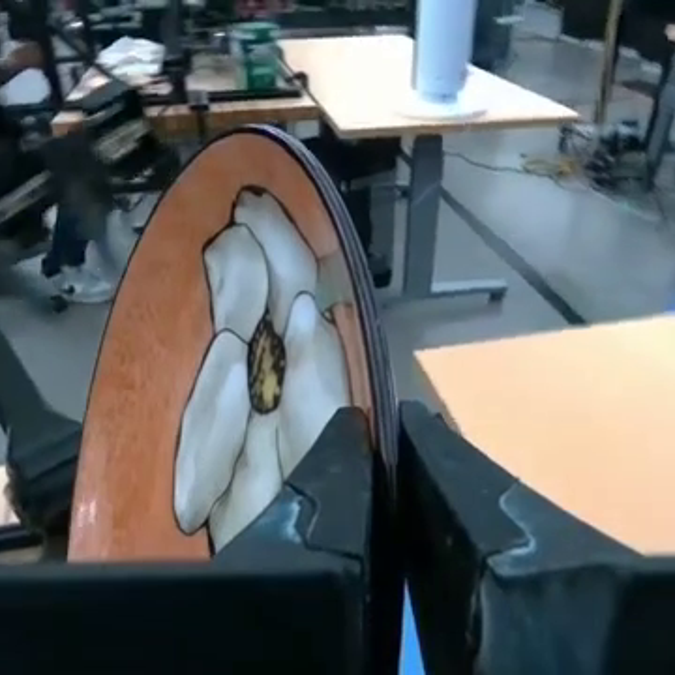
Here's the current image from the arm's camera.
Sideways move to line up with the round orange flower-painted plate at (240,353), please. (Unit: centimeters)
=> Left: 3.4 cm.
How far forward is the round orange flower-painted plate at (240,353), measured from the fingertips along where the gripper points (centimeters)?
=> 6.1 cm.
